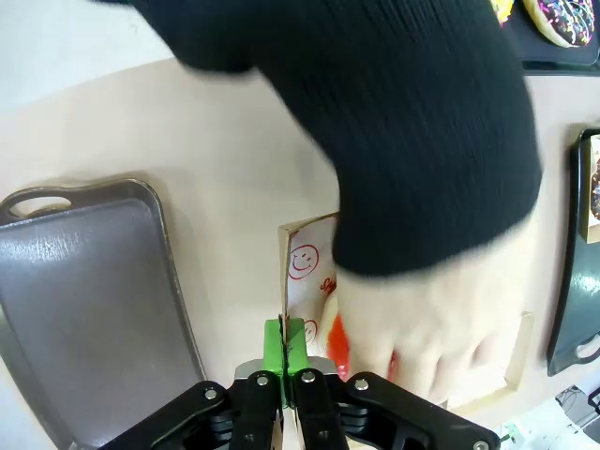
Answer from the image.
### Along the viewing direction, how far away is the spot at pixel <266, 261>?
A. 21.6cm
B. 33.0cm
B.

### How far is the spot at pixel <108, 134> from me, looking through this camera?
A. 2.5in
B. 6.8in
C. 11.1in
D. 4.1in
C.

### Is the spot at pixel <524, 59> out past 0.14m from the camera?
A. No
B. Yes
B.

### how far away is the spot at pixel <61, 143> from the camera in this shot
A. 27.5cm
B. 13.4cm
A.

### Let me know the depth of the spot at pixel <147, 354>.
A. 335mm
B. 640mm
A.

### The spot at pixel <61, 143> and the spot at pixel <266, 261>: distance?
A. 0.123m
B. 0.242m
B.

